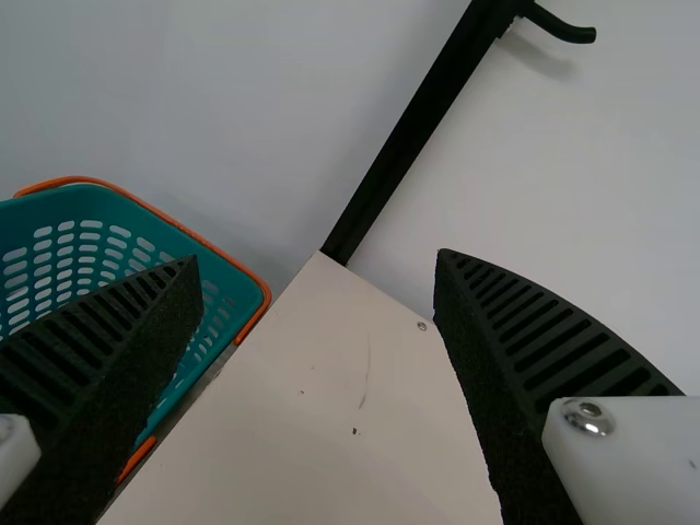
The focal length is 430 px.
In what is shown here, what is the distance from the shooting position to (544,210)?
549mm

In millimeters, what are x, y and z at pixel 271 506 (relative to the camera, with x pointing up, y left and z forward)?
(-183, 57, 307)

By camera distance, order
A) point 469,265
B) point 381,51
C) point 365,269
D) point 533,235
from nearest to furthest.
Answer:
point 469,265
point 381,51
point 533,235
point 365,269

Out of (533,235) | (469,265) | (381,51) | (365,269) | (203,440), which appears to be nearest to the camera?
(469,265)

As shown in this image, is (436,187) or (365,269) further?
(365,269)

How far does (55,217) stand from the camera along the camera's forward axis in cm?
49.1

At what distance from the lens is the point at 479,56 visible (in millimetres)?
433

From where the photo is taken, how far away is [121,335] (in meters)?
0.093

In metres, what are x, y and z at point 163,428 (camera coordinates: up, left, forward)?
(-0.136, 0.147, 0.333)

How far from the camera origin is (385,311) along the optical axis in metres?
0.549

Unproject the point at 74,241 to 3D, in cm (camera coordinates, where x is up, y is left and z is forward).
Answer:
(1.8, 34.6, 53.2)

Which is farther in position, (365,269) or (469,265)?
(365,269)

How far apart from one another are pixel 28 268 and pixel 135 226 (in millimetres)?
128

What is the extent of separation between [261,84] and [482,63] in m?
0.280

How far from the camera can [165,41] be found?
0.568 meters

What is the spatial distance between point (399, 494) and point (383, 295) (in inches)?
10.05

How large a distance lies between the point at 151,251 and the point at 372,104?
1.176 ft

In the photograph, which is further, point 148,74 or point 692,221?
point 148,74

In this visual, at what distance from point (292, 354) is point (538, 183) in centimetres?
37.0

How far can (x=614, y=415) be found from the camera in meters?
0.066

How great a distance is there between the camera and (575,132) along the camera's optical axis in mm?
504

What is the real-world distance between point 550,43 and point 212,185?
1.595ft

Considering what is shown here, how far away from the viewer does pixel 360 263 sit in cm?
64.4
